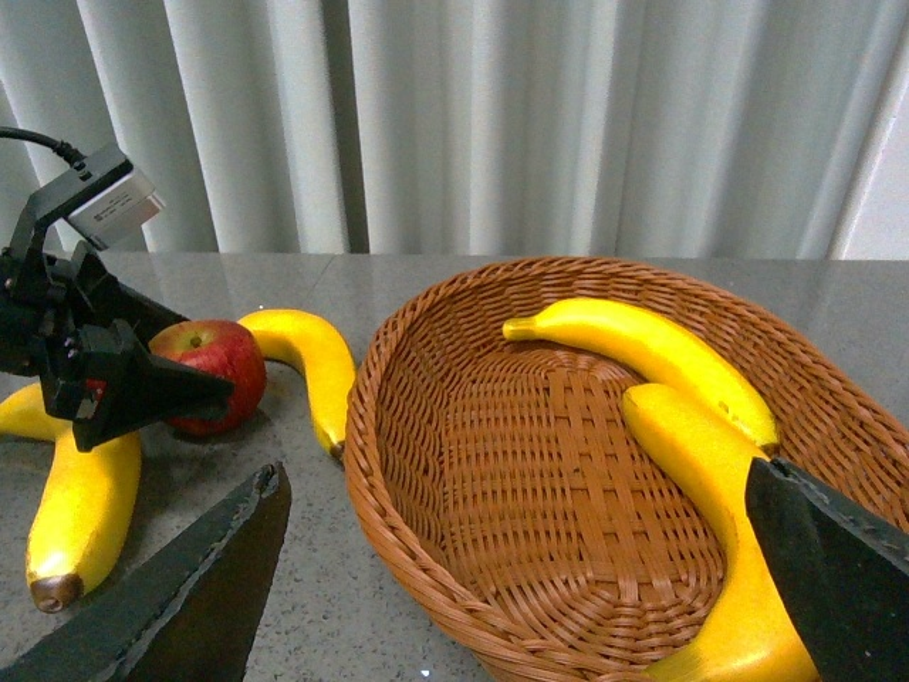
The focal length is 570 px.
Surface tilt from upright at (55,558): 74 degrees
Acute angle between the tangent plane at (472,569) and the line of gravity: 87 degrees
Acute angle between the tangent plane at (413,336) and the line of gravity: 15 degrees
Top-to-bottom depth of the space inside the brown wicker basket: 5.6 centimeters
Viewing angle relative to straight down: 61 degrees
